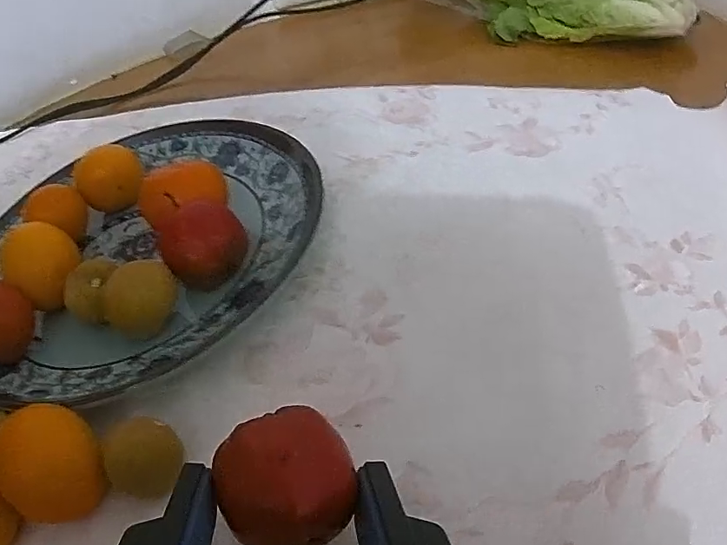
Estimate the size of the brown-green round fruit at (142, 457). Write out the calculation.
True size ≈ 2.3 cm
Edge pixels: (142, 416), (142, 497)
Apparent size = 497 − 416 = 81 px
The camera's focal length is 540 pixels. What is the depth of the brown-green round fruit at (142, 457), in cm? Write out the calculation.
Distance = focal length × true size / apparent size = 540 × 2.3 / 81 = 15.3 cm
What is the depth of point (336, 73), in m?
0.323
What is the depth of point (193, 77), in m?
0.376
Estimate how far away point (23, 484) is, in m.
0.132
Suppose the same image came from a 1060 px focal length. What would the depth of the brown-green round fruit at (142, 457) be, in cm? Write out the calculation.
Distance = focal length × true size / apparent size = 1060 × 2.3 / 81 = 30.1 cm
